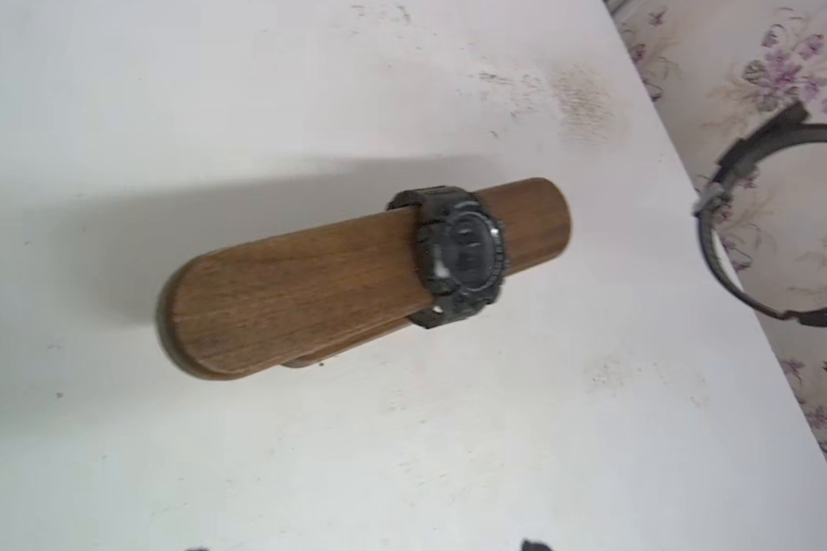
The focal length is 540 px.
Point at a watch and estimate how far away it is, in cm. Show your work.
Location: (460, 242)
Edge pixels: (438, 187), (465, 317)
Span in pixels = √((465 - 438)² + (317 - 187)²) = 133 px
Real span ≈ 6.2 cm
Distance from the camera = focal length · real span / span in pixels = 540 · 6.2 / 133 = 25.2 cm
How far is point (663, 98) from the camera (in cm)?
71.5
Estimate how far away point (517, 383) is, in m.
0.38
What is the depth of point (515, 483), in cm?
34.6
